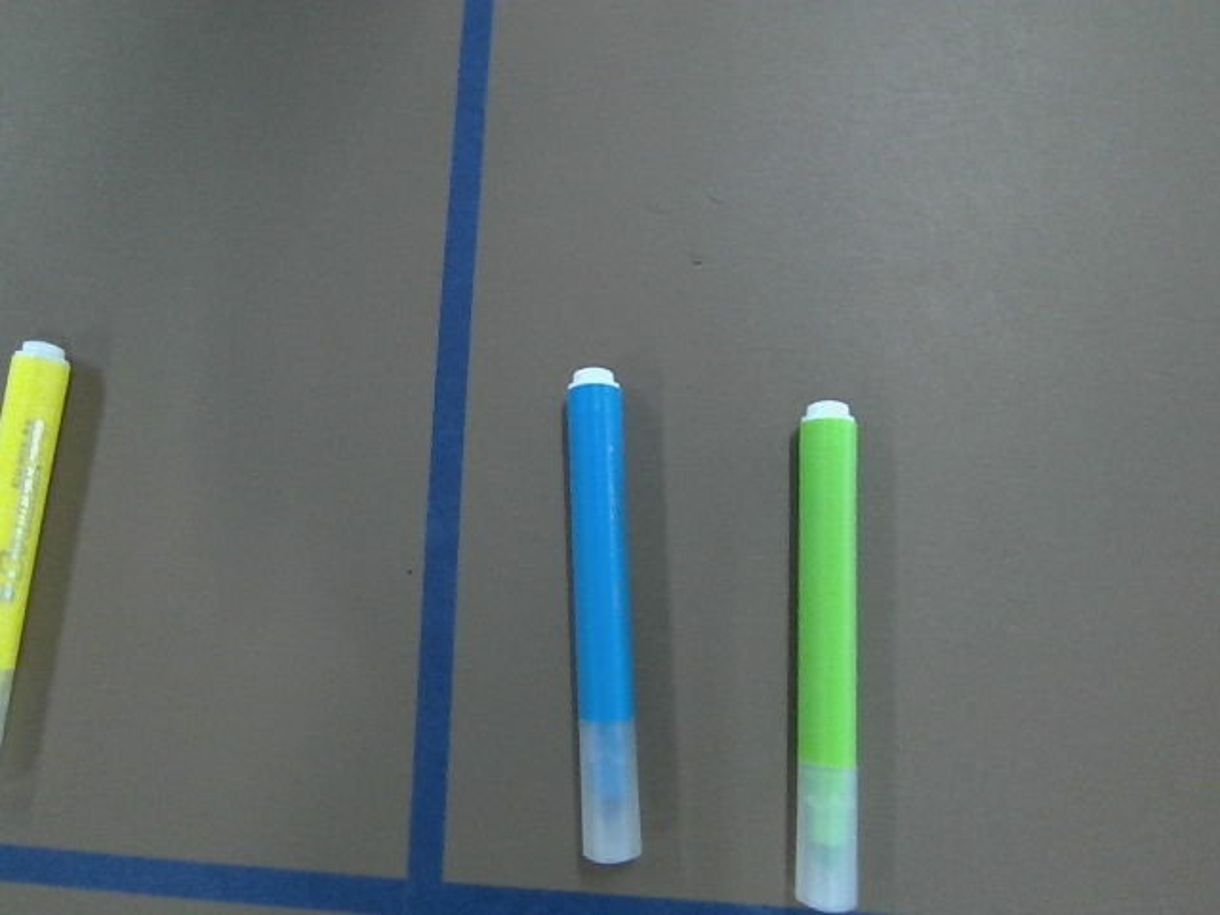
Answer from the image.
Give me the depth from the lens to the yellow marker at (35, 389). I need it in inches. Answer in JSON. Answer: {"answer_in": 10.5}
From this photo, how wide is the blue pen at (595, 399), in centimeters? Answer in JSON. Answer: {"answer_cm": 1.5}
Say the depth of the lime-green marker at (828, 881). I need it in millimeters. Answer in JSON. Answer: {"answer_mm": 228}
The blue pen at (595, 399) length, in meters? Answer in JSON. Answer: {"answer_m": 0.135}
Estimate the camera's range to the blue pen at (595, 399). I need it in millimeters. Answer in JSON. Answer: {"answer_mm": 252}
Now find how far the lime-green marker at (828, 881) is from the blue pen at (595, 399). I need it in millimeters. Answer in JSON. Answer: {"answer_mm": 143}
